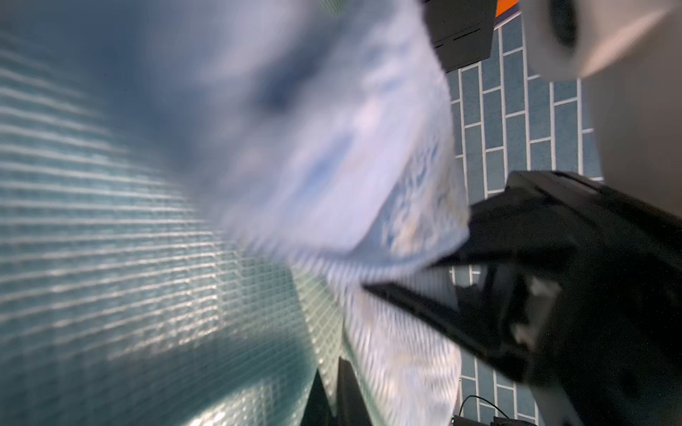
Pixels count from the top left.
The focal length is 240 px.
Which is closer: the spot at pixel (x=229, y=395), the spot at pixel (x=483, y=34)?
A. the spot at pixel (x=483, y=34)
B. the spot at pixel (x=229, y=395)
B

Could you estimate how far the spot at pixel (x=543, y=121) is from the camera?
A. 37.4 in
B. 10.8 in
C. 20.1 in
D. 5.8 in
C

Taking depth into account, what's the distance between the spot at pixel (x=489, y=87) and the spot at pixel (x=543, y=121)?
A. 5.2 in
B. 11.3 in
A

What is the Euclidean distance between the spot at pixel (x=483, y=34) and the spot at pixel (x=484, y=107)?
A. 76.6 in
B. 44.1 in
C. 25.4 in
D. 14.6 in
D

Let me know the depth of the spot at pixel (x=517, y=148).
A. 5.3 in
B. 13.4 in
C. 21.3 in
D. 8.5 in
C

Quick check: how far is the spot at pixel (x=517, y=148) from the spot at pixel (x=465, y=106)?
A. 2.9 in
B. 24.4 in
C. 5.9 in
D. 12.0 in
C

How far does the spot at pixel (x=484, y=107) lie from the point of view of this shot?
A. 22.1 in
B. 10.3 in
A

